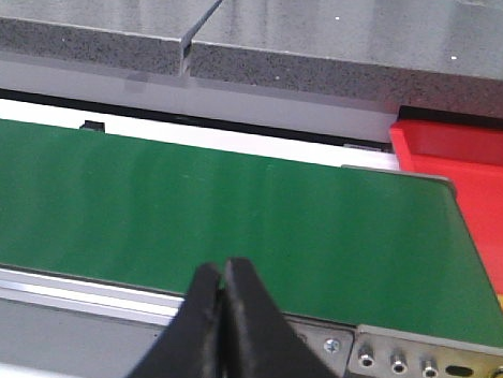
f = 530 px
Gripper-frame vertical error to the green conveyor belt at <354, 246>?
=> down: 0.080 m
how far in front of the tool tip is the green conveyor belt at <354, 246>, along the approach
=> 0.165 m
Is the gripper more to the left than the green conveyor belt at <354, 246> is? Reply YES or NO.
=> YES
